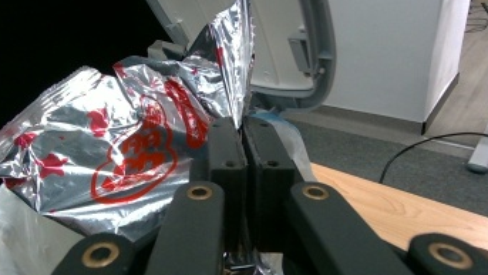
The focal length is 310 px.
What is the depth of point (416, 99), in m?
1.55
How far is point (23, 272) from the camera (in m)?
0.18
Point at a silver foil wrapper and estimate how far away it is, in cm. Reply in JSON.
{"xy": [91, 154], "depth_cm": 12.3}
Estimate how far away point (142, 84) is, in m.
0.14
